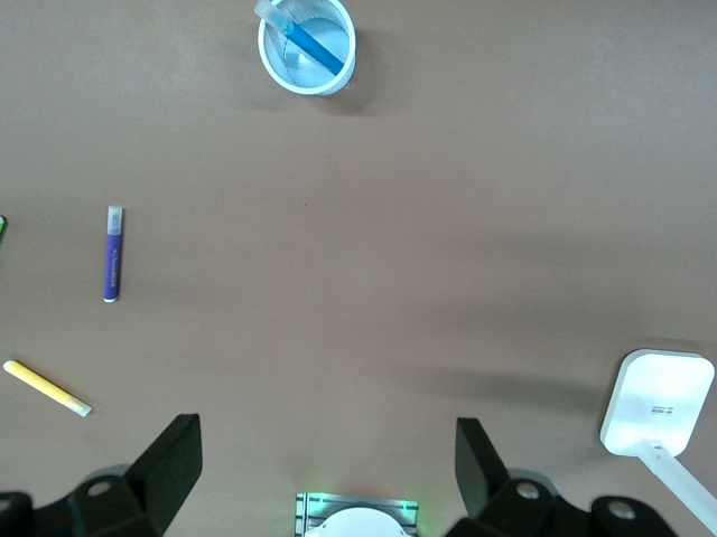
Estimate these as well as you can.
distance from camera to the blue marker at column 310, row 39 (cm):
41.4
the spot at pixel column 306, row 172 depth estimate (cm):
52.5
spatial distance the spot at pixel column 696, row 159 to the blue marker at column 310, row 39 (cm):
46.2
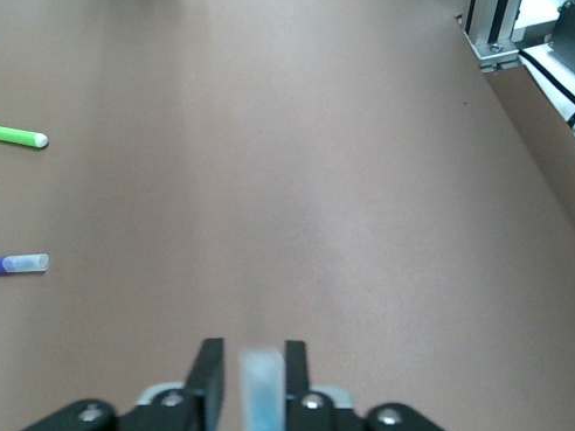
distance from camera to the spot at pixel column 450, row 4 (cm):
51.4
the spot at pixel column 397, row 425 depth estimate (cm):
10.7
spatial distance the bright blue felt-tip marker at column 262, row 412 to the spot at pixel column 574, row 7 (cm):
47.1
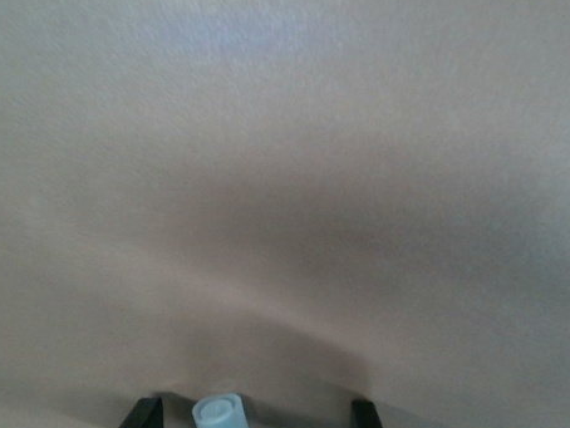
distance from camera to the spot at pixel column 288, row 419 (cm):
14.6
the spot at pixel column 196, row 217 depth estimate (cm):
13.4
spatial distance the spot at pixel column 491, row 146 to the spot at pixel column 196, row 217 (cm):
8.0
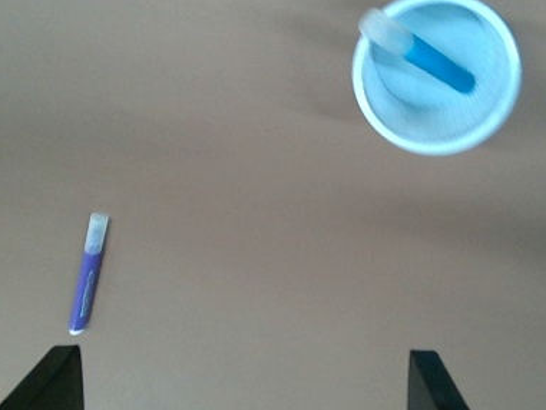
distance from camera to the pale blue cup at column 487, row 109 (cm):
32.1
the blue marker at column 434, row 63 depth estimate (cm):
31.6
spatial distance the blue marker at column 434, row 63 to the pale blue cup at column 487, row 109 (cm):
4.2
